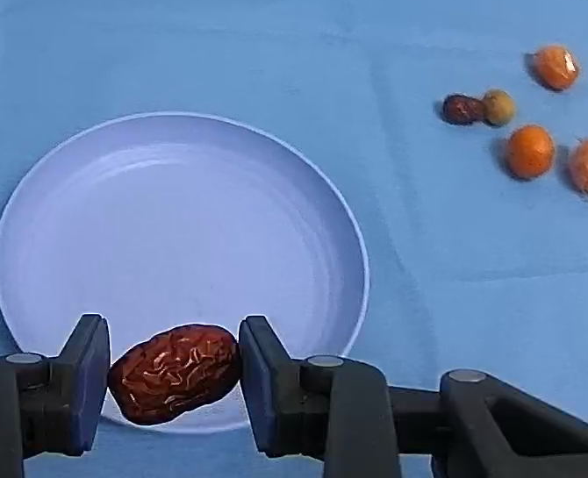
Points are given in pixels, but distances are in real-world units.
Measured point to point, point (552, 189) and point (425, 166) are 104 mm apart.
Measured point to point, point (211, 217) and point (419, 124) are 183 mm apart.
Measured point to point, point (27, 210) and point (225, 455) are 171 mm apart.
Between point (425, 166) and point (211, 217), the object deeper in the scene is point (425, 166).
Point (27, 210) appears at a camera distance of 340 mm.
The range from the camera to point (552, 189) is 460 mm.
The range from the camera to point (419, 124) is 470 mm.
